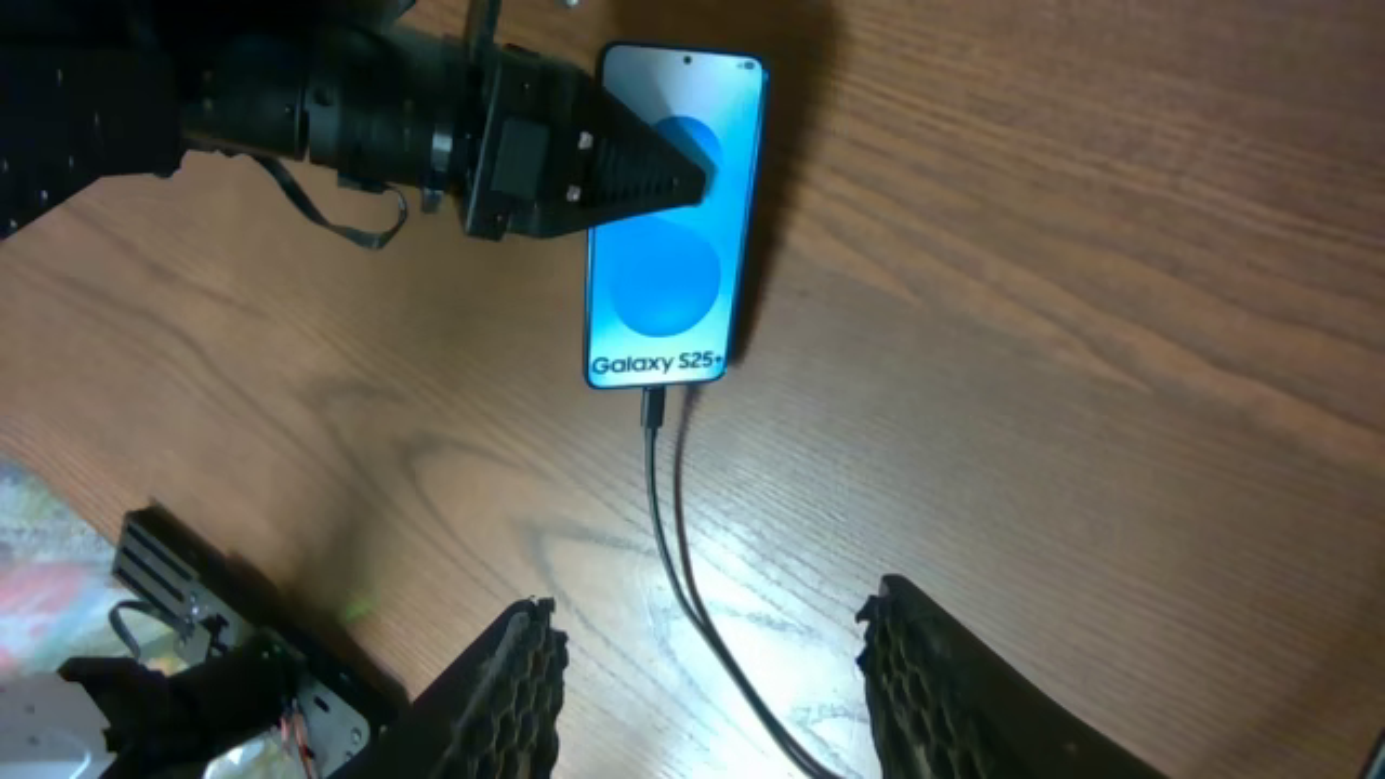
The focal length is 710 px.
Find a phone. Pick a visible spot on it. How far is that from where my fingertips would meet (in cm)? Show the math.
Where the fingertips would meet: at (684, 644), depth ≈ 9.5 cm
Phone: at (665, 258), depth ≈ 33.6 cm
Forward = object depth − fingertip depth = 33.6 − 9.5 = 24.1 cm
Right of the fingertips ≈ -1.0 cm
Down from the fingertips ≈ -9.6 cm
Straight-line distance = √(forward² + right² + down²) = √(24.1² + (-1.0)² + (-9.6)²) = 26.0 cm
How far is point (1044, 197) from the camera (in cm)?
31.9
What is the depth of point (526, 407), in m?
0.436
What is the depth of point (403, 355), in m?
0.472
